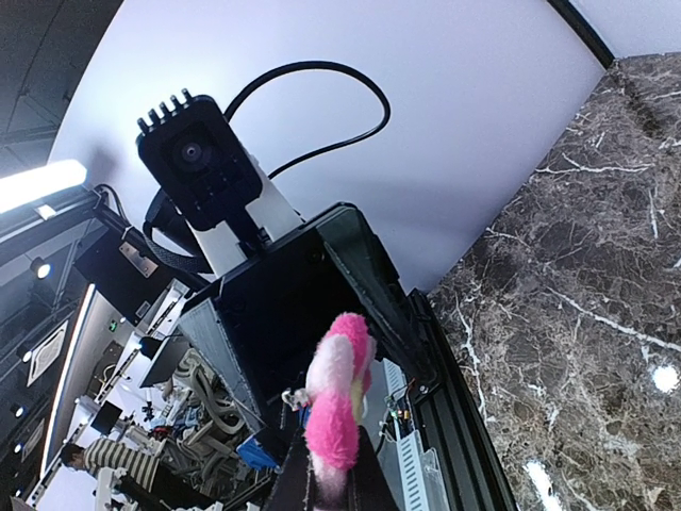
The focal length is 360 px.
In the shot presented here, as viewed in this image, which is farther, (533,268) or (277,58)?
(277,58)

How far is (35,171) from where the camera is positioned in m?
0.52

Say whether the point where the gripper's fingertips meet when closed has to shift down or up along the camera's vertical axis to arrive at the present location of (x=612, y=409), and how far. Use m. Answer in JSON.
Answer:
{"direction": "down", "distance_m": 0.100}

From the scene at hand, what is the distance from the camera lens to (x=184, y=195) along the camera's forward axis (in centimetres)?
13.8

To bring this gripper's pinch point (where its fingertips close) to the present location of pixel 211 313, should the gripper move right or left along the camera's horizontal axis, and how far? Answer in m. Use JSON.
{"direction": "left", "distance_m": 0.049}

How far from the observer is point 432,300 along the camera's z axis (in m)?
0.72

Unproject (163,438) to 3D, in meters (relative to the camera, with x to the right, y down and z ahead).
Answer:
(-1.487, 1.615, 2.731)

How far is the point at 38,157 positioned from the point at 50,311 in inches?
99.02

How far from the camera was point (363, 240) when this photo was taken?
140 mm

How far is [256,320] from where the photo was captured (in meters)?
0.16

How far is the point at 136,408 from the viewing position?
303.9cm

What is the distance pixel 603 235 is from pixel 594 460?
0.978ft

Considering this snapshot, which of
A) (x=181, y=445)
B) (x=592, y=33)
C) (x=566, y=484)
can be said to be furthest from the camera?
(x=181, y=445)

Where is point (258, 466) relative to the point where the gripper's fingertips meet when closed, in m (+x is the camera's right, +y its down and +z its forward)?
(-0.183, 0.478, 0.709)

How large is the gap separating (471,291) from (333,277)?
51.7 cm

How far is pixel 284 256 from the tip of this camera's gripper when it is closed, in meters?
0.09

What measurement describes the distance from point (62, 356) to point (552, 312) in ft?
19.44

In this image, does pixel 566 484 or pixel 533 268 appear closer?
pixel 566 484

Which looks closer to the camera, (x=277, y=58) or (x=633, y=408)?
(x=633, y=408)

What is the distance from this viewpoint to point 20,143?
7.288 feet

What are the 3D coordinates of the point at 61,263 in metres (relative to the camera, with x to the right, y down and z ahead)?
(-3.418, 0.093, 3.755)

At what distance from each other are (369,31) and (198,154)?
0.63m

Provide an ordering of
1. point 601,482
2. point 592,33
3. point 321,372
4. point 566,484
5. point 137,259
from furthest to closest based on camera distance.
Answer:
point 137,259 > point 592,33 > point 566,484 > point 601,482 > point 321,372

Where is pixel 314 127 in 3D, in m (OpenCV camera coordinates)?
(-0.032, -0.250, 0.679)

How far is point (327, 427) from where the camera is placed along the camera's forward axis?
69mm

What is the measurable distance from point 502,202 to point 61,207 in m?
0.92

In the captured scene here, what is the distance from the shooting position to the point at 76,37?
214.2cm
